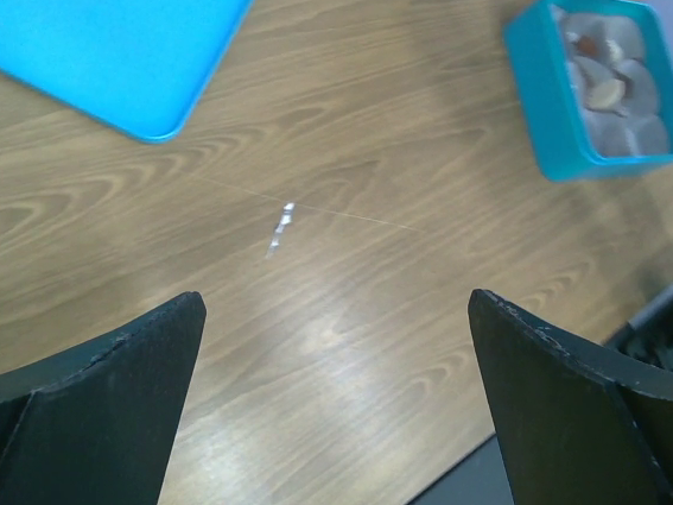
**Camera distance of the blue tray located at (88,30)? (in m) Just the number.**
0.318

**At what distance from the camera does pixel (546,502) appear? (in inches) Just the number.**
3.8

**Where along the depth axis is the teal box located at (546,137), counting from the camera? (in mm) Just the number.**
454

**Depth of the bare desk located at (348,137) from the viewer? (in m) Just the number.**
0.386

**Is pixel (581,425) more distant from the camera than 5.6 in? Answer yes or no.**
no

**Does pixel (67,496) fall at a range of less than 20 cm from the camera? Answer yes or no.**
yes

